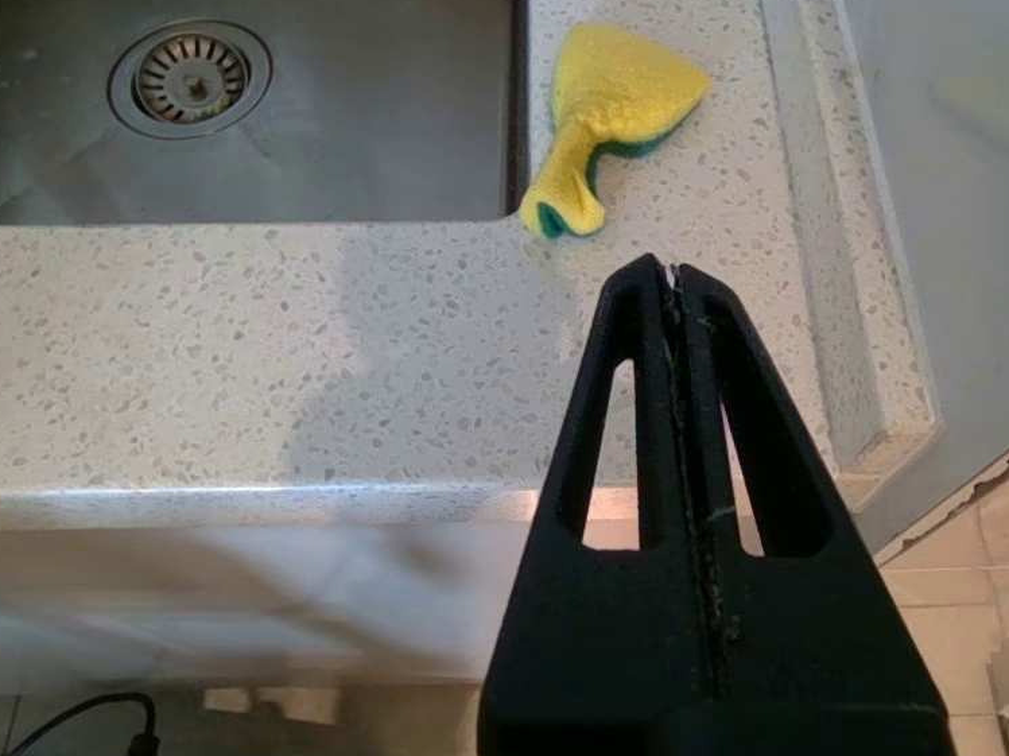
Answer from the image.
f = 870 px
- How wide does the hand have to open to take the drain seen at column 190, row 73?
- About 0.116 meters.
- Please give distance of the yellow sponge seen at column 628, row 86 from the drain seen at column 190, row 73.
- I'd say 0.439 meters.
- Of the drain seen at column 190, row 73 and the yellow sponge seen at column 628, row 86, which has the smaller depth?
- The yellow sponge is closest.
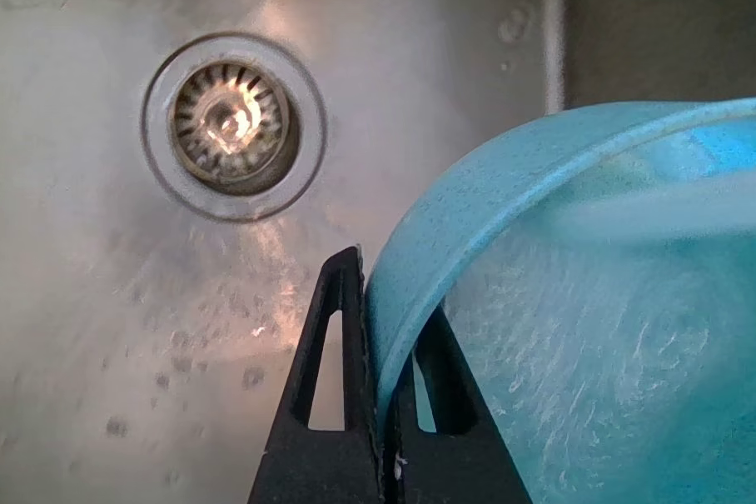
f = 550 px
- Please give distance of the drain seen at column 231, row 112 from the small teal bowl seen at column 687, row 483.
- I'd say 0.318 meters.
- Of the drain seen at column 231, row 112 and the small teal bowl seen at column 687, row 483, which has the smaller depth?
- The small teal bowl is closest.
